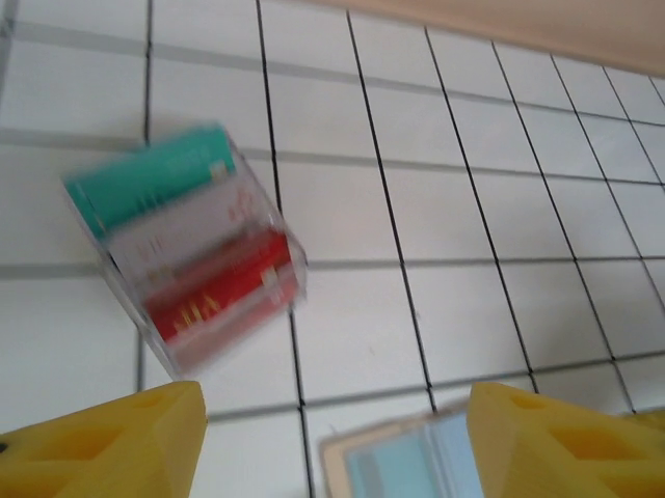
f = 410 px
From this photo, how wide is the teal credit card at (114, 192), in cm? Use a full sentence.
From the image, the width of the teal credit card at (114, 192) is estimated at 3.1cm.
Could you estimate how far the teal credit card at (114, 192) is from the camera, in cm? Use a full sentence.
Along the camera's viewing axis, the teal credit card at (114, 192) is 22.2cm out.
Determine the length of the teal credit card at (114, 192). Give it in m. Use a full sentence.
Based on the photo, the length of the teal credit card at (114, 192) is estimated at 0.095m.
